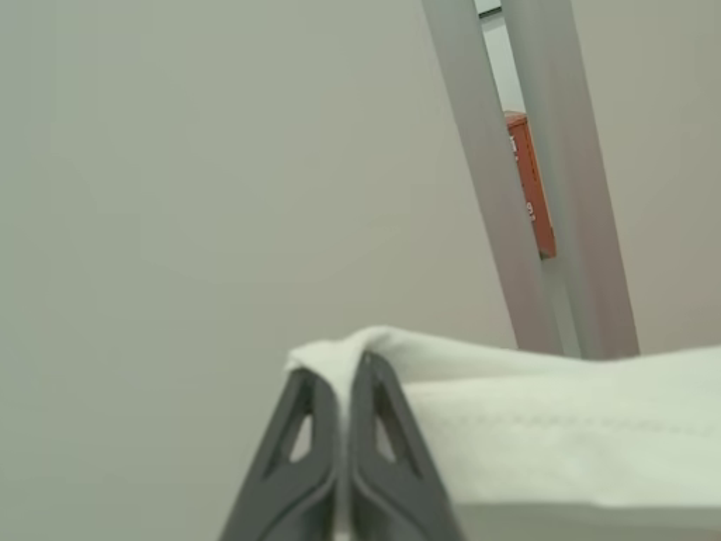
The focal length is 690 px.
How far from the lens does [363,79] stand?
420 millimetres

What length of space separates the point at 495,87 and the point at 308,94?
0.370ft

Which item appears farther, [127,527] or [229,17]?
[127,527]

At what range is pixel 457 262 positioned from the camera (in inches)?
17.87

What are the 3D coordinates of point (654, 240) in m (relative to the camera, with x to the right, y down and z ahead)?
(0.193, -0.019, 0.468)

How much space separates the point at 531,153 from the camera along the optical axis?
44.7 centimetres

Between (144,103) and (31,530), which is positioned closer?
(144,103)

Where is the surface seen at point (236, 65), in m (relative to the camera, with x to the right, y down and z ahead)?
(-0.072, -0.119, 0.408)

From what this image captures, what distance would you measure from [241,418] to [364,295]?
0.387 feet

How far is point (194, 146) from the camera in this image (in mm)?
415

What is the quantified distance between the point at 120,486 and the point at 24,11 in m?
0.302

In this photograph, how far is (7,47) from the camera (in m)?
0.388

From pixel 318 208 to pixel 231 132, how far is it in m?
0.069

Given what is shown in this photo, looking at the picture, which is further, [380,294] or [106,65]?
[380,294]

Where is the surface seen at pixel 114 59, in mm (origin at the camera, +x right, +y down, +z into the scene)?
(-141, -120, 397)

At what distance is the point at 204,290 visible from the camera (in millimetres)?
435

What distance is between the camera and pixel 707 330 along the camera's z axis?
485 mm

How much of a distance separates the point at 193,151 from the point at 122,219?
60 millimetres

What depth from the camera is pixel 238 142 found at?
418 mm

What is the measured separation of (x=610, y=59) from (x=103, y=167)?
312mm

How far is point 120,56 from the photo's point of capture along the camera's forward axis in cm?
39.7
